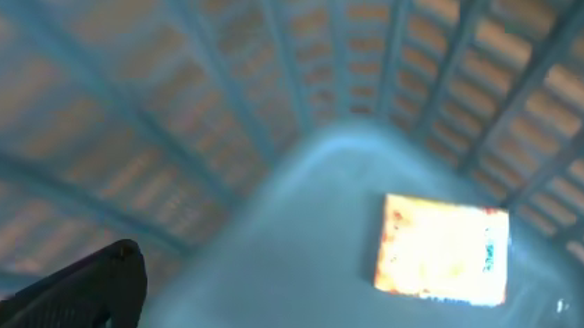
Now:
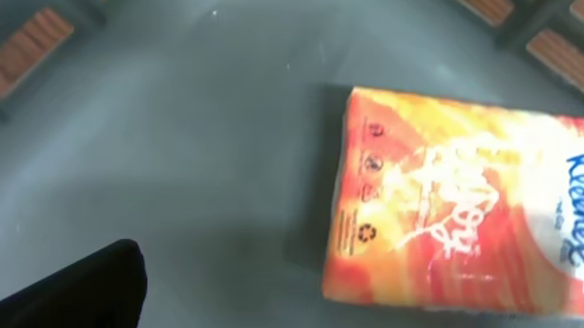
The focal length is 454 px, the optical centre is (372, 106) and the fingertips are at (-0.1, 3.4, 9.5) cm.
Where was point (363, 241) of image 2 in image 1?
[392, 262]
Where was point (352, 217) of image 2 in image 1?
[387, 252]
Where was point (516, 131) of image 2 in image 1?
[458, 215]
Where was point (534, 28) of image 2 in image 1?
[469, 168]
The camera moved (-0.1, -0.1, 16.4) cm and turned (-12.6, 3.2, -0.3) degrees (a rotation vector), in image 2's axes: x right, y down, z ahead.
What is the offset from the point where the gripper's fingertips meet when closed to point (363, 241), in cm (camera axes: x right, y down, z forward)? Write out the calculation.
Match in image 1: (392, 262)
Lens distortion: small
With the camera's turn undone = (392, 262) rotated by (12.6, -3.2, 0.3) degrees = (366, 157)
Parallax in y = 157 - 241 = -84 px
Pixels from centre = 157 - 106 = 51 px
Depth = (focal length * move down - pixels from centre * move ahead) / parallax = (454 * (-0.1) - 51 * 16.4) / (-84) = (-45.4 - 836.4) / (-84) = -881.8 / (-84) = 10.5 cm
Right of the camera = (x - centre x) * depth / focal length = (363 - 372) * 10.5 / 454 = -0.2 cm
Down from the camera = (y - centre y) * depth / focal length = (241 - 106) * 10.5 / 454 = 3.1 cm
Offset = (right, down, depth) - fingertips = (-0.2, 3.1, 10.5) - (-0.1, 3.4, 9.5) = (-0.1, -0.3, 1.0) cm
Is that point where the fingertips would close? maybe
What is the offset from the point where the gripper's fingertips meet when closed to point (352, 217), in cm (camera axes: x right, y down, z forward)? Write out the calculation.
Match in image 1: (387, 252)
Lens distortion: small
With the camera's turn undone = (387, 252) rotated by (12.6, -3.2, 0.3) degrees = (361, 147)
Parallax in y = 147 - 217 = -70 px
Pixels from centre = 147 - 106 = 41 px
Depth = (focal length * move down - pixels from centre * move ahead) / parallax = (454 * (-0.1) - 41 * 16.4) / (-70) = (-45.4 - 672.4) / (-70) = -717.8 / (-70) = 10.3 cm
Right of the camera = (x - centre x) * depth / focal length = (352 - 372) * 10.3 / 454 = -0.5 cm
Down from the camera = (y - centre y) * depth / focal length = (217 - 106) * 10.3 / 454 = 2.5 cm
Offset = (right, down, depth) - fingertips = (-0.5, 2.5, 10.3) - (-0.1, 3.4, 9.5) = (-0.4, -0.9, 0.8) cm
Is that point where the fingertips would close? maybe
